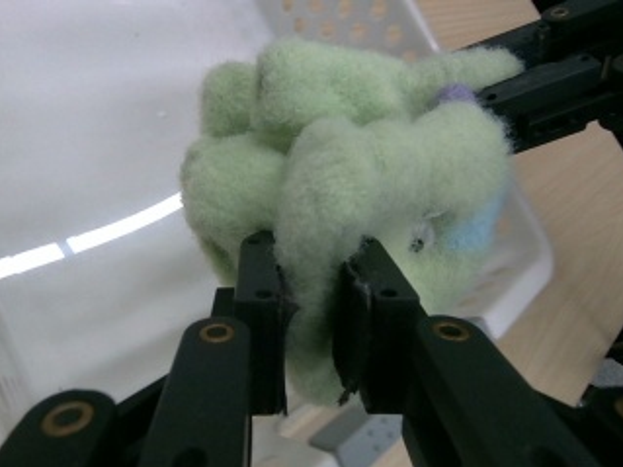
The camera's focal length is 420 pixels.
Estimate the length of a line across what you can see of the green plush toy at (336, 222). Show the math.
True size: about 7.3 cm
Edge pixels: (186, 215), (492, 230)
Size in pixels = sqrt((492 - 186)^2 + (230 - 215)^2) = 306 px
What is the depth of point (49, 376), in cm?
15.5
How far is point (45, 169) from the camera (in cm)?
17.8
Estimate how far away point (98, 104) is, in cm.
19.8
